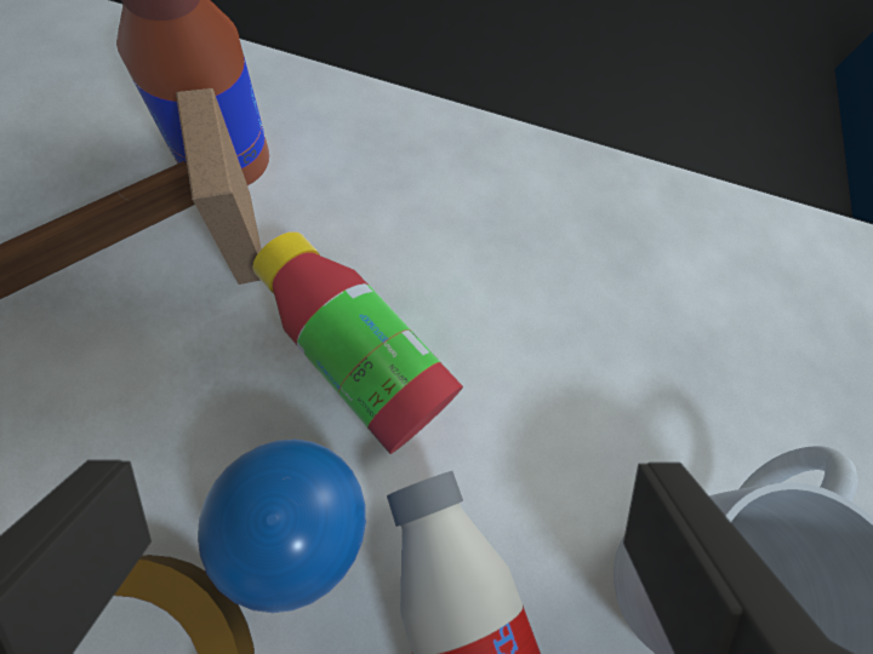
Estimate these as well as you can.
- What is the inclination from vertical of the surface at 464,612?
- About 85°.
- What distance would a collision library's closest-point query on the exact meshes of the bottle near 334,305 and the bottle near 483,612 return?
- About 16 mm.
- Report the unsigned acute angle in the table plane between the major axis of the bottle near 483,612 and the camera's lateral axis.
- About 70°.
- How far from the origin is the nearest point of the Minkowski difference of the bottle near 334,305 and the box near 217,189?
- About 4 mm.
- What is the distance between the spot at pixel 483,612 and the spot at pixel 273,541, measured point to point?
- About 78 mm.
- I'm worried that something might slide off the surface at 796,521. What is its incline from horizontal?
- About 86°.
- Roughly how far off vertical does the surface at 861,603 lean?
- About 4°.
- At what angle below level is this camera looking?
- About 67°.
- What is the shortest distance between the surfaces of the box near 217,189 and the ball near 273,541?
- About 92 mm.
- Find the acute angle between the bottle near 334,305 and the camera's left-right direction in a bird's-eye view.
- About 47°.
